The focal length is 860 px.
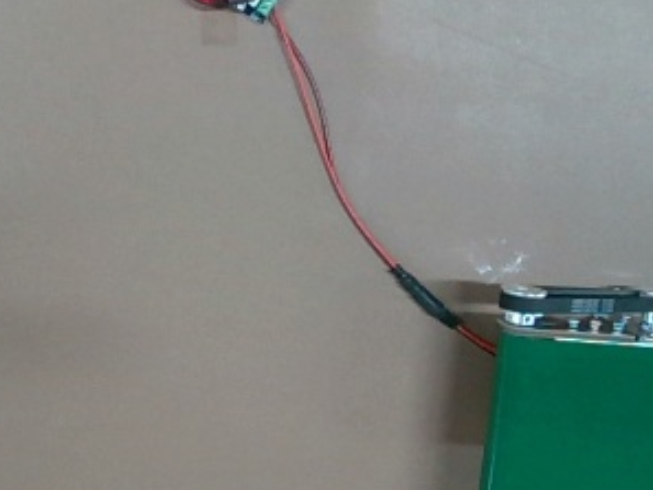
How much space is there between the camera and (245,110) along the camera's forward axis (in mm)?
561

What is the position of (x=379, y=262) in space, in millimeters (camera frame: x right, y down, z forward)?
(35, 12, 593)

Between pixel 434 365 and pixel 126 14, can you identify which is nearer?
pixel 126 14

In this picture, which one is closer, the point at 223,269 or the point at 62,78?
the point at 62,78

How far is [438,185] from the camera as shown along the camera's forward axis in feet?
1.935

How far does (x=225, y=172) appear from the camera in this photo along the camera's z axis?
1.859 ft

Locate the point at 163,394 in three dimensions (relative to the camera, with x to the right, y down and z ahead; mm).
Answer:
(-113, 104, 587)

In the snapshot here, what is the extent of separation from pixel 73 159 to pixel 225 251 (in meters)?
0.119

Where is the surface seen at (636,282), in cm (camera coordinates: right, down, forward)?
(21.4, 2.5, 62.3)

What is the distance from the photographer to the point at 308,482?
0.614 m

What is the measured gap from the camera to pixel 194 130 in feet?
1.833

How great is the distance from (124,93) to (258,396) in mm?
228

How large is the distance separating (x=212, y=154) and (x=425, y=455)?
0.860 ft

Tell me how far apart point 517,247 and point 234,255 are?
0.640 ft

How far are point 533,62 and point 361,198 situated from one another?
0.478ft

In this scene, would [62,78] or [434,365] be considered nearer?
[62,78]

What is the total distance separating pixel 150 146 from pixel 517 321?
259 millimetres

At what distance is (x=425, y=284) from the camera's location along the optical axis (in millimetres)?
601

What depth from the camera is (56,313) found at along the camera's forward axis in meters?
0.565

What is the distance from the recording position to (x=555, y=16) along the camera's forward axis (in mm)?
581

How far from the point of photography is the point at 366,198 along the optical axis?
1.916ft
